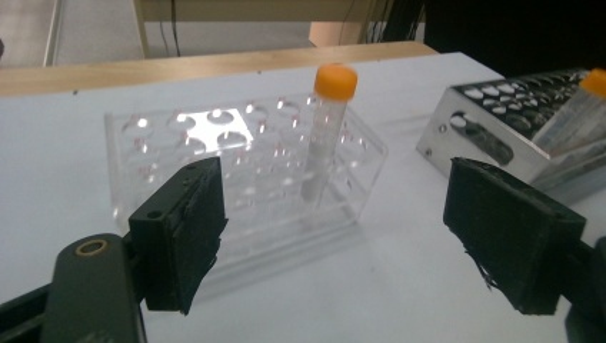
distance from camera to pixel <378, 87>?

41.2 centimeters.

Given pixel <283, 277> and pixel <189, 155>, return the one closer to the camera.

Pixel <189, 155>.

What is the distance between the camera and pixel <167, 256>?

6.5 centimeters.

